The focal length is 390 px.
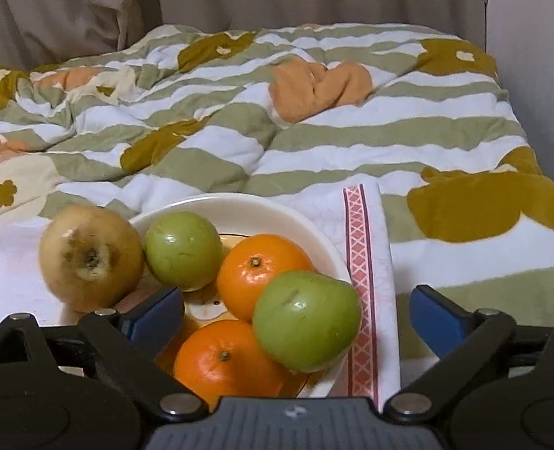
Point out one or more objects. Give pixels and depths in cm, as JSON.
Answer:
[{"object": "cream plate", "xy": [235, 202], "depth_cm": 29.1}, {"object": "yellow-brown round fruit", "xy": [90, 260], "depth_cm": 21.5}, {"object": "green apple", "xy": [182, 247], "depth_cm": 24.6}]

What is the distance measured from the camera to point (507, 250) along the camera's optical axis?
1.178 ft

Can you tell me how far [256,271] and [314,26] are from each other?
1067 millimetres

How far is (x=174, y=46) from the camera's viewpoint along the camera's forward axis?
41.62 inches

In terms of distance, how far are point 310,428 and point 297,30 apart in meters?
1.16

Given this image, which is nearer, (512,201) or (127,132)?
(512,201)

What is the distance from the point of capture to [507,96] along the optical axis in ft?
2.27

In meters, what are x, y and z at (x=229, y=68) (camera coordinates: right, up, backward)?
(-0.122, 0.393, -0.936)

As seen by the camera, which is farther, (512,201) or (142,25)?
(142,25)

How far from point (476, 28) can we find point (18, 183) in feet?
4.37

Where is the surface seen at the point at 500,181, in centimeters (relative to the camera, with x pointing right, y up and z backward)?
(26.6, 4.9, -41.3)

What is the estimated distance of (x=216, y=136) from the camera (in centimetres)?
66.3

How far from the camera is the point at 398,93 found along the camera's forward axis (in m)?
0.73

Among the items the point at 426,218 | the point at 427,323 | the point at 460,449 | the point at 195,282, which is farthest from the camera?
the point at 426,218

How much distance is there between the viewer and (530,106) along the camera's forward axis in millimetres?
806

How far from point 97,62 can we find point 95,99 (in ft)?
1.32

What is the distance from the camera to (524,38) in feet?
2.49

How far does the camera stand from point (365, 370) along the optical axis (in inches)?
8.45
